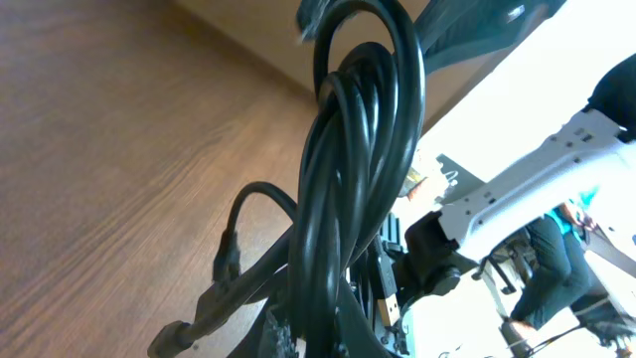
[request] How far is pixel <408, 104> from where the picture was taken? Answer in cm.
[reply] 8.6 centimeters
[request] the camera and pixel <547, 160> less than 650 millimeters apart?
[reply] Yes
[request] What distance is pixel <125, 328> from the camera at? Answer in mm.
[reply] 301 millimeters
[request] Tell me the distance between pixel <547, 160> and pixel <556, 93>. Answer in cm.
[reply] 240.1 centimeters
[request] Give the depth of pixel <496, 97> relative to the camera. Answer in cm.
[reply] 230.6 centimeters
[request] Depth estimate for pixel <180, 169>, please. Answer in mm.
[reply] 465 millimeters
